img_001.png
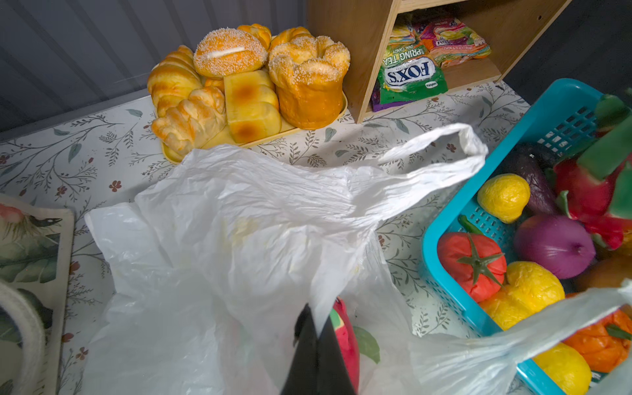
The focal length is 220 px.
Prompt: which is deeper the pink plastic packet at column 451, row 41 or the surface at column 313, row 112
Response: The pink plastic packet at column 451, row 41.

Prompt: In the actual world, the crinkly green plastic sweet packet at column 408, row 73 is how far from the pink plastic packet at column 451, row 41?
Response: 13.9 centimetres.

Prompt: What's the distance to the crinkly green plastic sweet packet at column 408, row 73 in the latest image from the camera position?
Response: 36.0 centimetres.

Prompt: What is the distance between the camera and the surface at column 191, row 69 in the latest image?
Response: 36.1 centimetres.

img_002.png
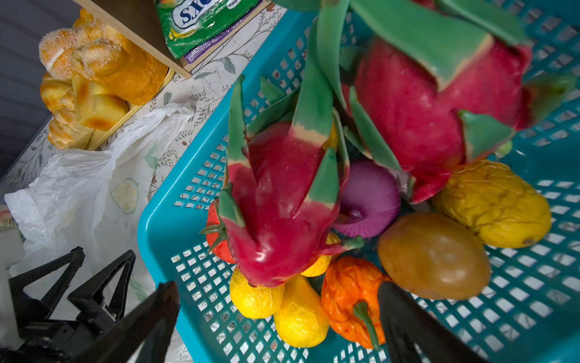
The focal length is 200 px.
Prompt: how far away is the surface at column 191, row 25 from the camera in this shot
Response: 27.6 centimetres.

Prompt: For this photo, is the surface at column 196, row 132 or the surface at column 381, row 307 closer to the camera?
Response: The surface at column 381, row 307.

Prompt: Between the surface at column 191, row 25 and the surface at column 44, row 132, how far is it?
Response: 49.6 centimetres.

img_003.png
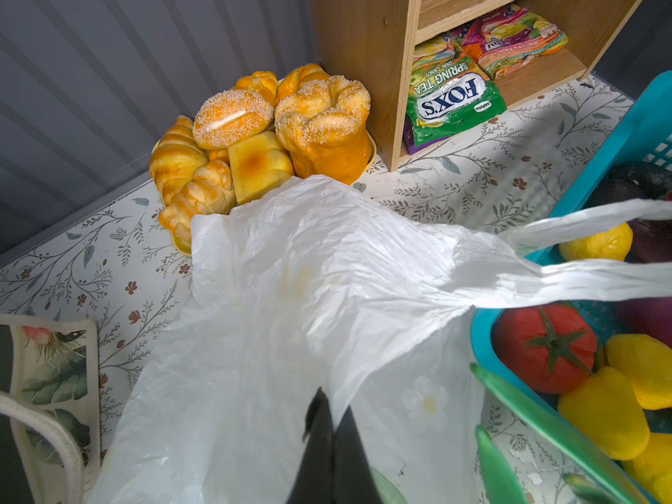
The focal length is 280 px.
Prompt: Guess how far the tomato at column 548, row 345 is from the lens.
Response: 24.0 centimetres.

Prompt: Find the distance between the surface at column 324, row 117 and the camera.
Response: 31.3 centimetres.

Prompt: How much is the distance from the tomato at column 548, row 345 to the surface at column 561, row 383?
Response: 3.0 centimetres.

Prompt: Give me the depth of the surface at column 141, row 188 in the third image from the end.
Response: 32.1 centimetres.

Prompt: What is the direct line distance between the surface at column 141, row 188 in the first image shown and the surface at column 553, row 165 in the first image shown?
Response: 60.2 centimetres.

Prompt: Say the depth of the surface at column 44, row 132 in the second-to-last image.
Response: 48.3 centimetres.

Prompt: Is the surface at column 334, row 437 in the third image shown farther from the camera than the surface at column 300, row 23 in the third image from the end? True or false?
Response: False.

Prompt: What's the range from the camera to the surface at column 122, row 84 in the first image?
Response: 39.7 centimetres.

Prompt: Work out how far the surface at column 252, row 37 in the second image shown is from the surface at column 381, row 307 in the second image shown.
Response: 33.8 centimetres.

